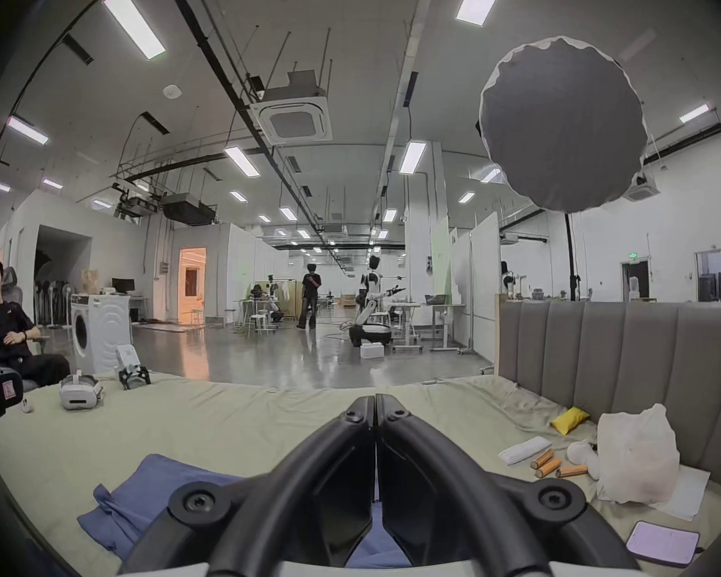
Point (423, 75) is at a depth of 350 centimeters.
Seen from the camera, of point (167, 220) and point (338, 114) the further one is point (167, 220).
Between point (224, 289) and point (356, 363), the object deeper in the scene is point (224, 289).
